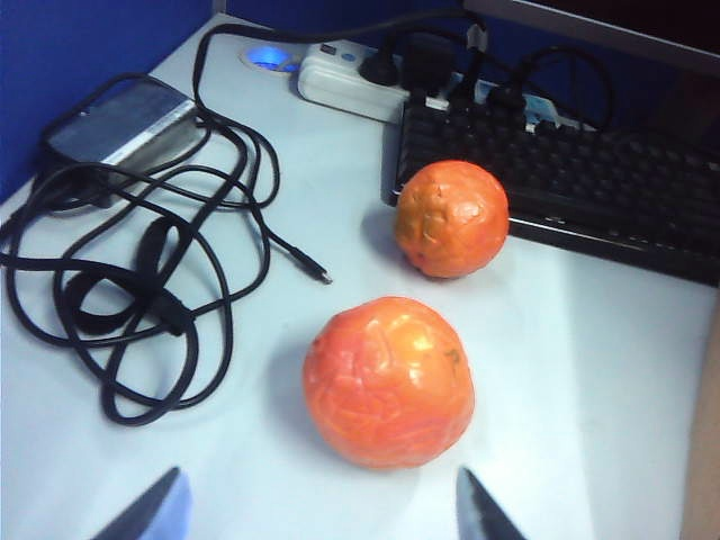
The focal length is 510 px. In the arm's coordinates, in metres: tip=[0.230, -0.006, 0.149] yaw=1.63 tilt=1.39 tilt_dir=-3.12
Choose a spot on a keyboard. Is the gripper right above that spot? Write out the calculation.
Keyboard: pixel (585, 187)
Going straight down, the gripper lands: below the image
Offset right in the image ≈ 0.202 m
Offset up in the image ≈ 0.320 m
Image right, in the arm's axes = (cos(yaw), sin(yaw)) = (cos(1.63), sin(1.63)) = (-0.059, 0.998)
Image up, in the arm's axes = (-sin(yaw), cos(yaw)) = (-0.998, -0.059)
Move = offset right × image right + offset up × image up = 0.202 × (-0.059, 0.998) + 0.320 × (-0.998, -0.059) = (-0.331, 0.183) m
Target = tip + move = (0.230, -0.006) + (-0.331, 0.183) = (-0.101, 0.177) m
Length of the move = √((-0.331)² + 0.183²) = 0.378 m
Lined up (within 0.02 m)? 0.378 ≥ 0.02, so no
